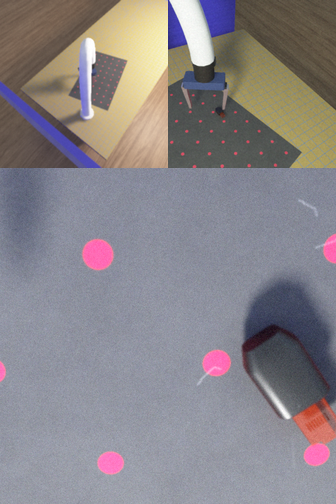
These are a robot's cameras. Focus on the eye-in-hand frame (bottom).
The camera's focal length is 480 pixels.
The approach-axis offset between the TCP and the plug is 20 millimetres.
To line the gripper up with the plug, it should move 36 millimetres right and 7 millimetres up.
